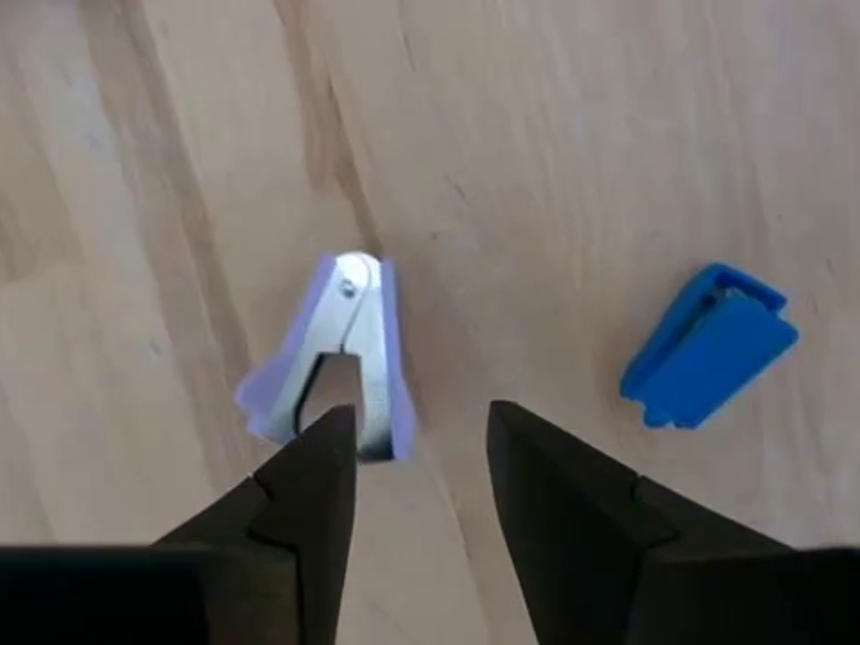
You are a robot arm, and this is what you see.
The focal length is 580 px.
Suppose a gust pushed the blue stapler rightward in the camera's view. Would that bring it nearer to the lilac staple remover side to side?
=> No.
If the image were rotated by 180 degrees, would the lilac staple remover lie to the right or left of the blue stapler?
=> Right.
